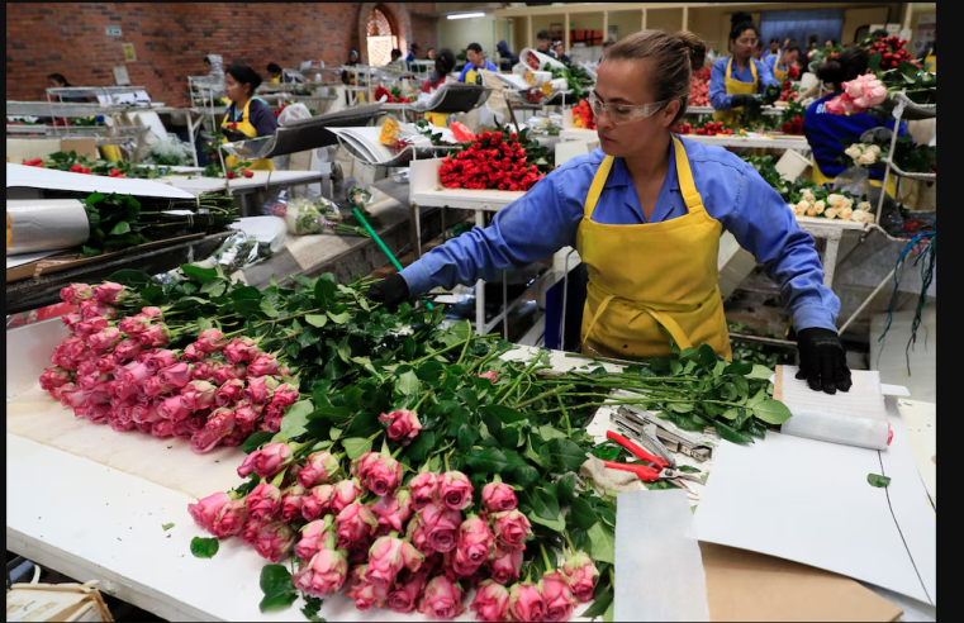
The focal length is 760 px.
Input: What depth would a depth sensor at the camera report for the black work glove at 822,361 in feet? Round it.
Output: 4
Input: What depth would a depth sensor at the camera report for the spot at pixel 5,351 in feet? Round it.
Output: 5
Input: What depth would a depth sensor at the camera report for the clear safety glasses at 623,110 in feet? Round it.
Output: 5
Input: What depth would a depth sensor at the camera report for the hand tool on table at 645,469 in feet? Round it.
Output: 4
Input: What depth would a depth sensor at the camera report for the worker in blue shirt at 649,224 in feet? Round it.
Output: 5
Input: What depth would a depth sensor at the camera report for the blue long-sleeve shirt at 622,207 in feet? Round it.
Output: 5
